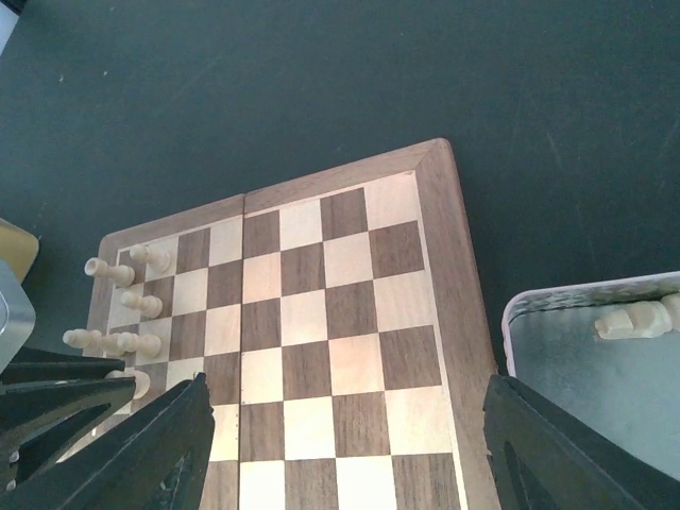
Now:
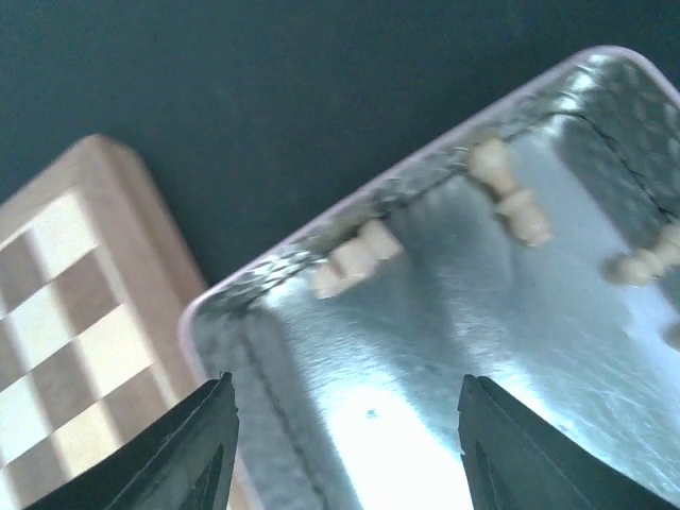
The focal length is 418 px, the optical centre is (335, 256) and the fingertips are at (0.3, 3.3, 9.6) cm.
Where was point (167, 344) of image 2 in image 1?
[452, 315]
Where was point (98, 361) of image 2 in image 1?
[386, 304]
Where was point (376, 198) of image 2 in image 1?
out of view
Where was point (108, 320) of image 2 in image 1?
[407, 277]
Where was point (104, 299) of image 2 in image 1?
[411, 260]
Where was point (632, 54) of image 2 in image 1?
out of view
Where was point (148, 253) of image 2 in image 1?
[464, 241]
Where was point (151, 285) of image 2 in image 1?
[459, 266]
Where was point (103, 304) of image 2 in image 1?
[409, 264]
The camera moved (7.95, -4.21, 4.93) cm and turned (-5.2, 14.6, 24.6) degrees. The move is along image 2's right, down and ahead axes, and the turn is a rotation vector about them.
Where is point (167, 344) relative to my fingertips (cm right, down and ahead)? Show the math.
Match in image 1: (452, 315)
Lens distortion: small
Without the rotation = (452, 315) rotated by (5.2, -14.6, -24.6) degrees = (351, 247)
Shift in x = 351 - 167 = 184 px
Pixels from centre = 351 - 335 = 16 px
Depth = (focal length * move right - pixels from centre * move ahead) / shift = (418 * 7.95 - 16 * 4.93) / 184 = (3323.1 - 78.88) / 184 = 3244.22 / 184 = 17.6 cm
Right of the camera ≈ -7.2 cm
Down from the camera ≈ 3.8 cm
Offset = (right, down, depth) - fingertips = (-7.2, 3.8, 17.6) - (0.3, 3.3, 9.6) = (-7.5, 0.5, 8.0) cm
If I closed now, would that point be between the fingertips? no
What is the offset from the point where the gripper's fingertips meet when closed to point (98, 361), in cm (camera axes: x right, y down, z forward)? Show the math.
Match in image 1: (386, 304)
Lens distortion: small
Without the rotation = (386, 304) rotated by (5.2, -14.6, -24.6) degrees = (289, 264)
Shift in x = 289 - 98 = 191 px
Pixels from centre = 289 - 335 = -46 px
Depth = (focal length * move right - pixels from centre * move ahead) / shift = (418 * 7.95 - (-46) * 4.93) / 191 = (3323.1 - (-226.78)) / 191 = 3549.88 / 191 = 18.6 cm
Right of the camera ≈ -10.7 cm
Down from the camera ≈ 4.8 cm
Offset = (right, down, depth) - fingertips = (-10.7, 4.8, 18.6) - (0.3, 3.3, 9.6) = (-11.0, 1.5, 9.0) cm
If I closed now, would that point be between the fingertips? no
